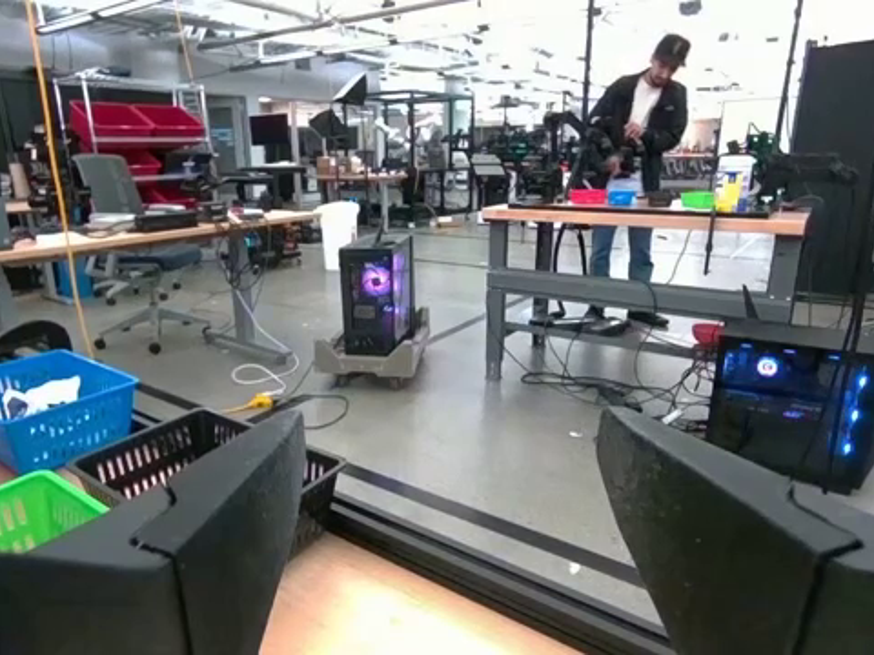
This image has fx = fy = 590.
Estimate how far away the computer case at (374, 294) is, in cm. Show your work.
Physical size ≈ 30.7 cm
Endpoints: (343, 296), (412, 293)
Apparent size = √((412 − 343)² + (296 − 293)²) = 69 px
Depth = focal length × physical size / apparent size = 590 × 30.7 / 69 = 262.5 cm
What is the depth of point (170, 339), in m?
3.12
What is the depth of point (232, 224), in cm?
242.1
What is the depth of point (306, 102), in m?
4.63
